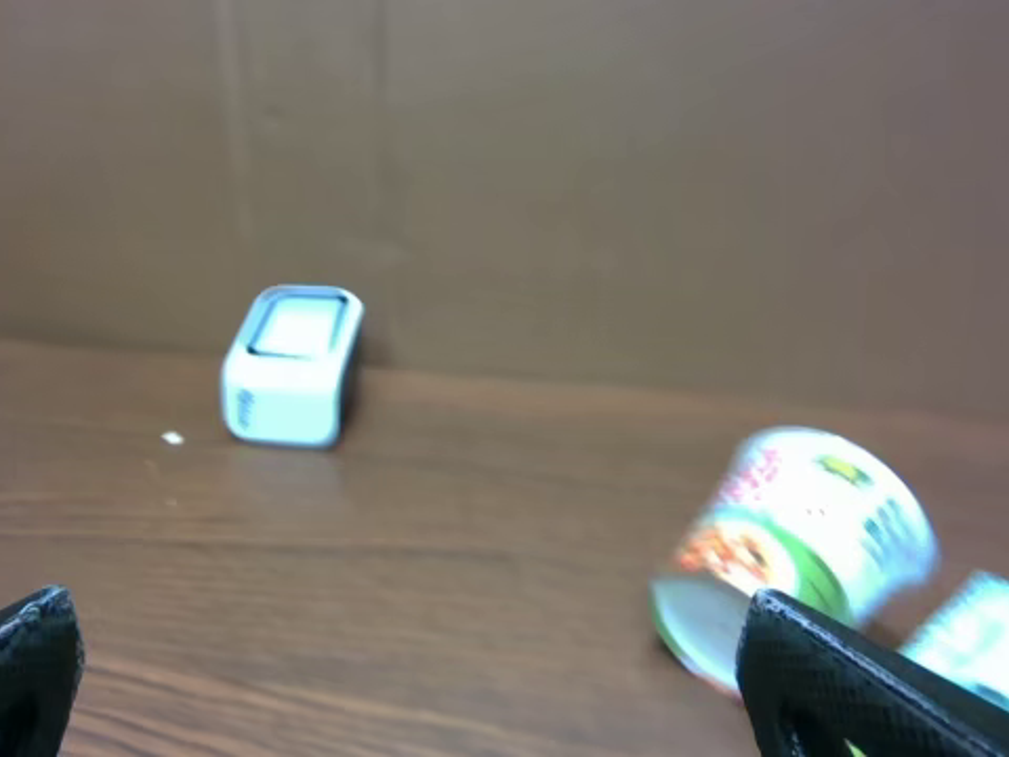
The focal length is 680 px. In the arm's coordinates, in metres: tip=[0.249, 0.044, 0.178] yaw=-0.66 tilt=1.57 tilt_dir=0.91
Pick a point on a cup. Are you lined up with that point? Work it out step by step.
Cup: at (812, 528)
Going straight down, the gripper lands: below the image
Offset right in the image ≈ 0.174 m
Offset up in the image ≈ 0.172 m
Image right, in the arm's axes = (cos(yaw), sin(yaw)) = (cos(-0.66), sin(-0.66)) = (0.790, -0.613)
Image up, in the arm's axes = (-sin(yaw), cos(yaw)) = (0.613, 0.790)
Move = offset right · image right + offset up · image up = 0.174 · (0.790, -0.613) + 0.172 · (0.613, 0.790) = (0.243, 0.029) m
Goal = tip + move = (0.249, 0.044) + (0.243, 0.029) = (0.492, 0.073) m
Length of the move = √(0.243² + 0.029²) = 0.245 m
Lined up (within 0.02 m)? 0.245 ≥ 0.02, so no
